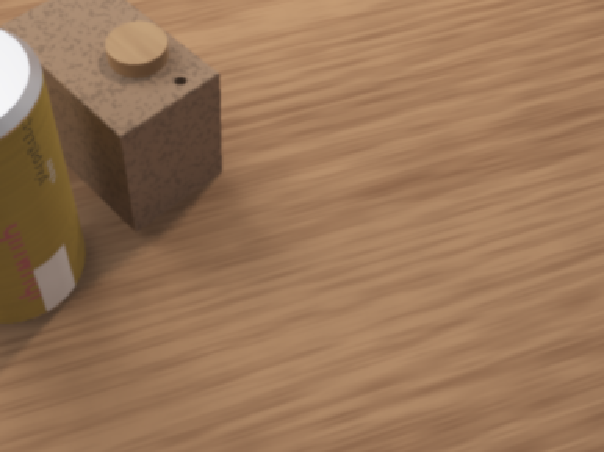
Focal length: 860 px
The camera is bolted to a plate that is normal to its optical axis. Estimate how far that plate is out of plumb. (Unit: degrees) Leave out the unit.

55

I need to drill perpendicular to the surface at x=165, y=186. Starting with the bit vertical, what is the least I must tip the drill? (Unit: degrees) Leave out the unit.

90

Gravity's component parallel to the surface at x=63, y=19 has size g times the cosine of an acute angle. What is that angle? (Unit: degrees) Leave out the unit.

90

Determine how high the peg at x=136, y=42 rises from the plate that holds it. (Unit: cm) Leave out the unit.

0.8

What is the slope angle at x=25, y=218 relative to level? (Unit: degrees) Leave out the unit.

90

